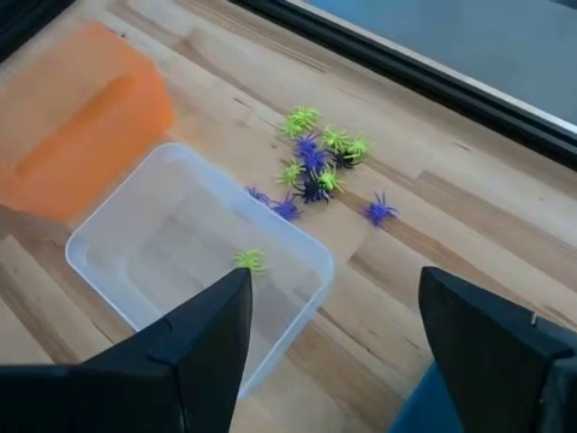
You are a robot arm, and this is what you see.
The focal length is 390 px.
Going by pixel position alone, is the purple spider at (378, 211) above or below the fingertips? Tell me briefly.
In the picture, the purple spider at (378, 211) is above the fingertips.
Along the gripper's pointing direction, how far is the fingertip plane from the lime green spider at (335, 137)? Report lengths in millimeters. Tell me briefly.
287 millimeters along the approach axis.
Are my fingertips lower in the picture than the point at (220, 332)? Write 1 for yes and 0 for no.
0.
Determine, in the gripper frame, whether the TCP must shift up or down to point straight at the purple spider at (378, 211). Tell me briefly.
Move the gripper down.
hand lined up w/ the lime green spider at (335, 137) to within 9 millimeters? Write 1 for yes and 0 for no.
0
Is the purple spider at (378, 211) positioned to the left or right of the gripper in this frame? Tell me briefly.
Right for the purple spider at (378, 211).
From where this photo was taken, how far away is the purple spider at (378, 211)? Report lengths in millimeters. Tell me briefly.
I'd say 347 millimeters.
